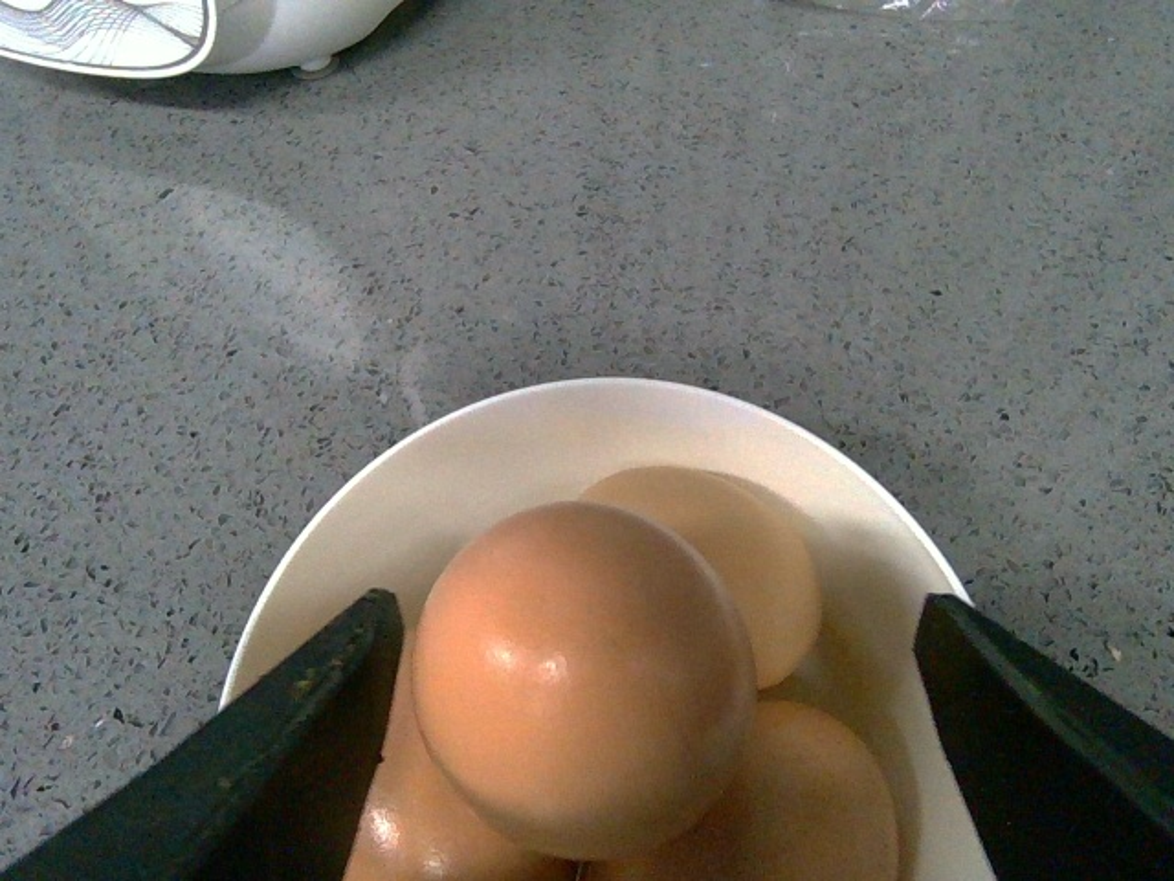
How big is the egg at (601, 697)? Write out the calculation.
Actual size ≈ 4.1 cm
Endpoints: (458, 554), (708, 804)
Apparent size = √((708 − 458)² + (804 − 554)²) = 354 px
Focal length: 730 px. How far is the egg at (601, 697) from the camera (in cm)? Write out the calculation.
Depth = focal length × actual size ÷ apparent size = 730 × 4.1 ÷ 354 = 8.5 cm
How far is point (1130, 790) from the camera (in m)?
0.065
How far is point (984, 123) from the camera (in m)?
0.242
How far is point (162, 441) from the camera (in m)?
0.194
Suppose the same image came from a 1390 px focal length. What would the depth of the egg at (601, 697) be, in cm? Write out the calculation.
Depth = focal length × actual size ÷ apparent size = 1390 × 4.1 ÷ 354 = 16.1 cm
